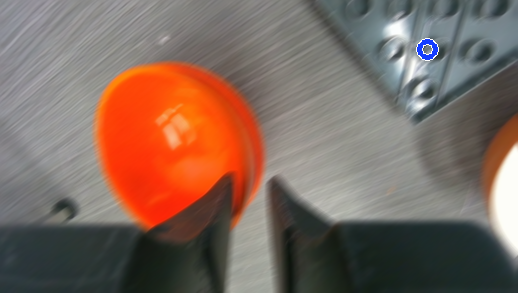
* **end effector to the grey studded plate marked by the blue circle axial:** 2.5 in
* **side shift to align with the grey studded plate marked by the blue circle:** Right 4.1 in
